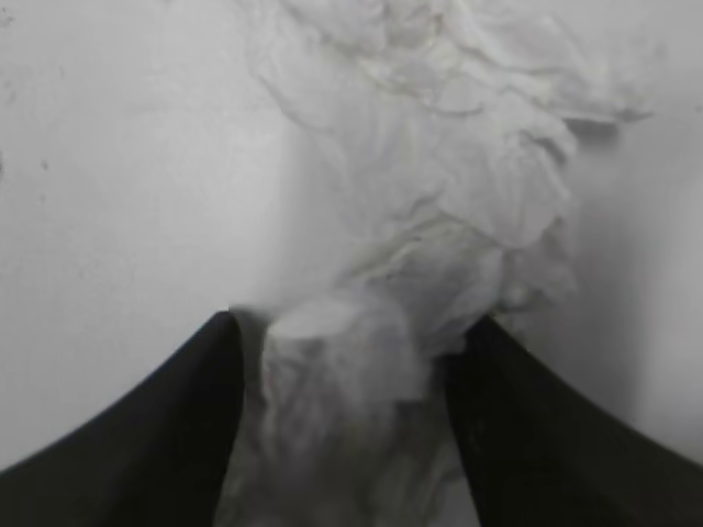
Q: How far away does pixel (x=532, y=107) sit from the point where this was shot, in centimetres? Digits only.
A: 10.0
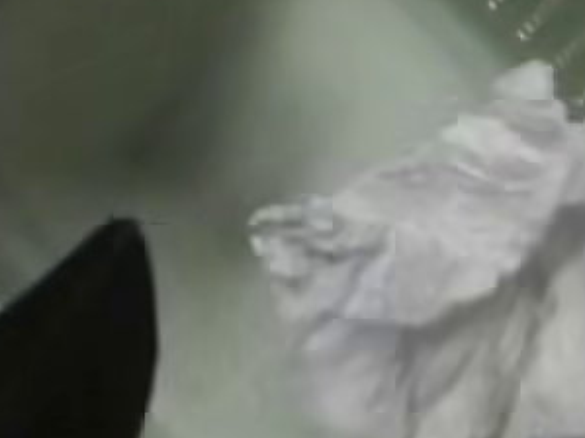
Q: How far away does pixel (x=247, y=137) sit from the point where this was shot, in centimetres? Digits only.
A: 26.4
